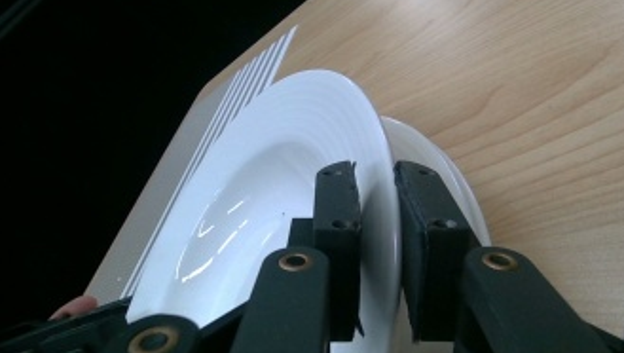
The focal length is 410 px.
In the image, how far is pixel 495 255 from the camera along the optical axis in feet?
0.23

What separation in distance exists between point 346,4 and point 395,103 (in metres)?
0.23

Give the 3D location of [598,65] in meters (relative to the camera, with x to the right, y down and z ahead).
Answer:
(0.118, -0.046, 0.161)

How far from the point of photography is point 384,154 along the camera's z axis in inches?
3.70

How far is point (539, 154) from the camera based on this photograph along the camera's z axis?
0.16 metres

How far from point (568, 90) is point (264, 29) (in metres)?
1.48

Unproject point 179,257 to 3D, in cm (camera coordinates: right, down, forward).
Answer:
(-7.3, 4.5, 23.5)

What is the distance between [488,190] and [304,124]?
0.08 metres

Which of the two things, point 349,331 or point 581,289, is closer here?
point 349,331

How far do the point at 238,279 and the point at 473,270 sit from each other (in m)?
0.16

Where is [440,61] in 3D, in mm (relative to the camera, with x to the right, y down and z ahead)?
(79, -70, 247)

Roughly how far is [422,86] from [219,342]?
0.21 m

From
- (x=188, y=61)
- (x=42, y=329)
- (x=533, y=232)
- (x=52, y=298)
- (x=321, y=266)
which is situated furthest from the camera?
(x=188, y=61)

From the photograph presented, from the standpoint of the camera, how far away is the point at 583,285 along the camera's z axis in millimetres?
123

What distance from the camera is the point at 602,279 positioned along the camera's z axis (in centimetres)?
12.0

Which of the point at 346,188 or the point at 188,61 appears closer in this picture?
the point at 346,188

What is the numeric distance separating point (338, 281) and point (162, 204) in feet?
1.66

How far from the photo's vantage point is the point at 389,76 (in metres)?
0.28

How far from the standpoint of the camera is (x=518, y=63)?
196mm

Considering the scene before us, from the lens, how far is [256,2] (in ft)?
4.86

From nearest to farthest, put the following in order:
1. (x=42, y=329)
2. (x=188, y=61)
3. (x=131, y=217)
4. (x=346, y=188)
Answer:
(x=346, y=188)
(x=42, y=329)
(x=131, y=217)
(x=188, y=61)

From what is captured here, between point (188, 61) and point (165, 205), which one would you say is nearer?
point (165, 205)

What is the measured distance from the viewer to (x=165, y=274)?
0.23m
